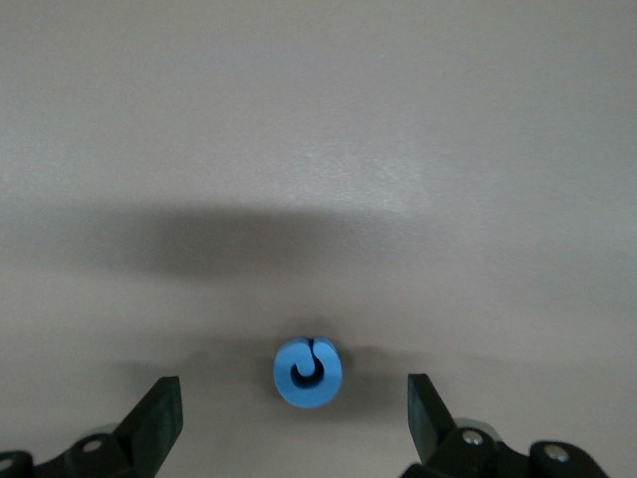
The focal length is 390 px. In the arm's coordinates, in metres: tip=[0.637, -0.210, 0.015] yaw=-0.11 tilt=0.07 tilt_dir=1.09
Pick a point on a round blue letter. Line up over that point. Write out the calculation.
Round blue letter: at (308, 372)
Where the gripper would land: (296, 371)
Gap right in the image ≈ 0.005 m
Gap up in the image ≈ -0.001 m
Image right, in the arm's axes = (cos(yaw), sin(yaw)) = (cos(-0.11), sin(-0.11)) = (0.994, -0.110)
Image up, in the arm's axes = (-sin(yaw), cos(yaw)) = (0.110, 0.994)
Move = gap right × image right + gap up × image up = 0.005 × (0.994, -0.110) + (-0.001) × (0.110, 0.994) = (0.005, -0.002) m
Target = tip + move = (0.637, -0.210) + (0.005, -0.002) = (0.642, -0.212) m
Distance to move = √(0.005² + (-0.002)²) = 0.005 m
Lined up before moving (within 0.02 m)? 0.005 < 0.02, so yes
